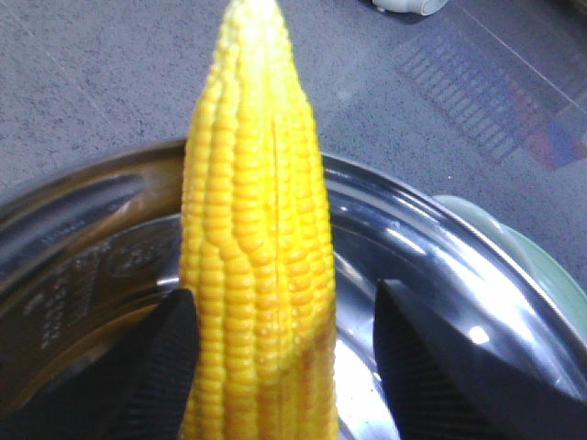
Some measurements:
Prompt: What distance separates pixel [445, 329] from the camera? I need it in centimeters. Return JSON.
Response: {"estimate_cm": 9.1}

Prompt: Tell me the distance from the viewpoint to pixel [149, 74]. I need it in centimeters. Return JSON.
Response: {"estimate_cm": 35.9}

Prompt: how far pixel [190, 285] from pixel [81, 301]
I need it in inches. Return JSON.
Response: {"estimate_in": 2.2}

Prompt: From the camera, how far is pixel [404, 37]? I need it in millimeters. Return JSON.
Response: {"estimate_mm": 607}

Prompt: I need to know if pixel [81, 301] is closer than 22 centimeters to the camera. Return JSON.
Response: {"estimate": true}

